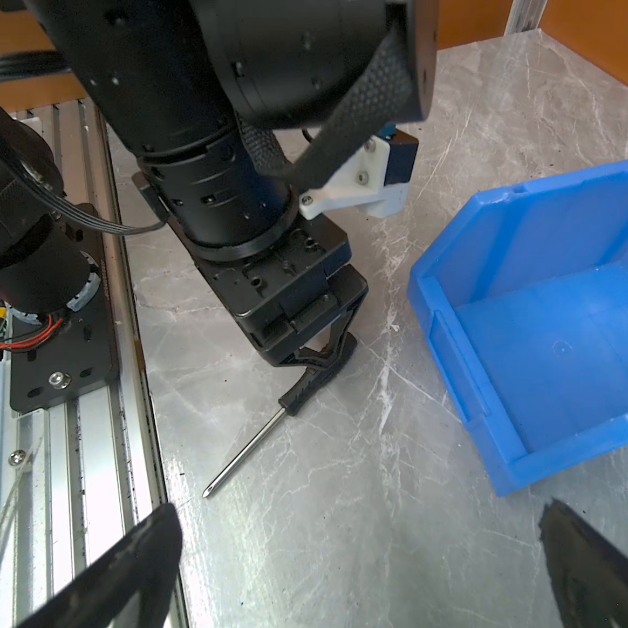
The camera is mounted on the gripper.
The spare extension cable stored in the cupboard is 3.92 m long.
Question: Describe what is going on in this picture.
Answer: A black robot arm reaches down over a grey, marble-patterned surface, with its gripper at the handle of a screwdriver. An open blue plastic bin sits to the right, and metal rails with part of another black device run along the left. Two dark, blurry gripper fingers show at the bottom corners.

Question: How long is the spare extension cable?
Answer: 3.92 m

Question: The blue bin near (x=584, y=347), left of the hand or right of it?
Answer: Relative to the end effector, the blue bin near (x=584, y=347) falls on the right.

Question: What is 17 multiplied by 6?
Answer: 102

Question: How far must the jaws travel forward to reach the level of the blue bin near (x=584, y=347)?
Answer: The fingertips would draw even with the blue bin near (x=584, y=347) after a forward move of 195 millimetres.

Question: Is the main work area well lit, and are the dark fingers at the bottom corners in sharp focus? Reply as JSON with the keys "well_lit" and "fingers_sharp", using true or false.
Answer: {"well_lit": true, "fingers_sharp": false}

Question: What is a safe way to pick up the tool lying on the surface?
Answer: Grip it firmly by its black handle and keep the pointed metal tip away from people and cables.

